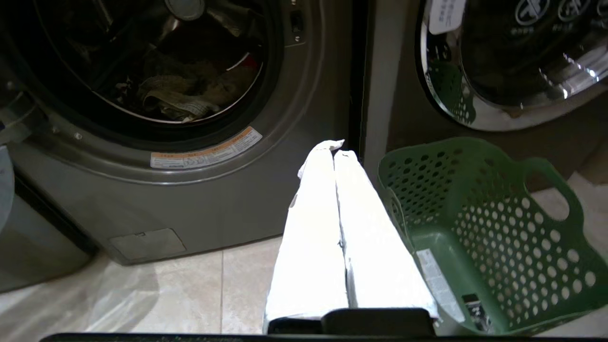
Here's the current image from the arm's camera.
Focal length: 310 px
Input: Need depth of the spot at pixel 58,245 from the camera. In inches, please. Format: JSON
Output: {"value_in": 31.1}
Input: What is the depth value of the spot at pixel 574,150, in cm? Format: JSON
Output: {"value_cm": 81.3}
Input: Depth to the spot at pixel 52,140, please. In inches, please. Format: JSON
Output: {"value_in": 22.4}
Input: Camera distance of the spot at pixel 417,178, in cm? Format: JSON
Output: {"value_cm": 73.9}
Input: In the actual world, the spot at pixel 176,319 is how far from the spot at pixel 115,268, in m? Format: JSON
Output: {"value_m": 0.261}
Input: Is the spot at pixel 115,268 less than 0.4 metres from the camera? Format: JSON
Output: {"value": false}
